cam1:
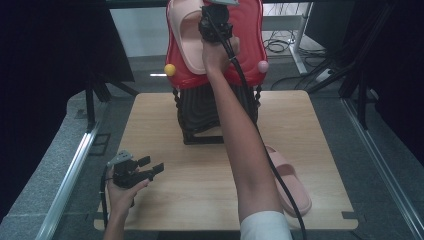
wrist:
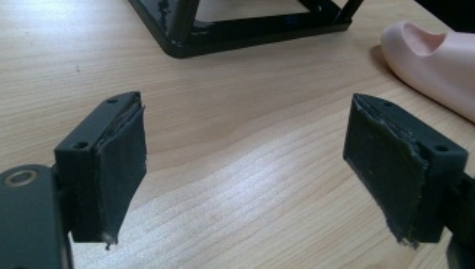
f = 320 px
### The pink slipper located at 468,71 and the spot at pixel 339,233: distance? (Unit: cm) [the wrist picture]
My estimate is 25.6 cm.

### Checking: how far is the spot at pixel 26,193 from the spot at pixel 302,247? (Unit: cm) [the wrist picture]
Looks like 16.3 cm.

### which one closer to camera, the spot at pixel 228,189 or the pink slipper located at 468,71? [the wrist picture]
That's the spot at pixel 228,189.

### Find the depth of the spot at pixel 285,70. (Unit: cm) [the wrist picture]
Roughly 30.2 cm from the viewpoint.

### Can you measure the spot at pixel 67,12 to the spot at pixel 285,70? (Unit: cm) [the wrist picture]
It's about 19.6 cm.

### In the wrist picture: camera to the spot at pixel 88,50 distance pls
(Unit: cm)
About 22.9 cm from the camera.

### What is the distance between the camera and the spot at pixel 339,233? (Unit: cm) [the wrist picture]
About 21.0 cm.

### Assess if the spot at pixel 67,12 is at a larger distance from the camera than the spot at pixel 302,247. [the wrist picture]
Yes.

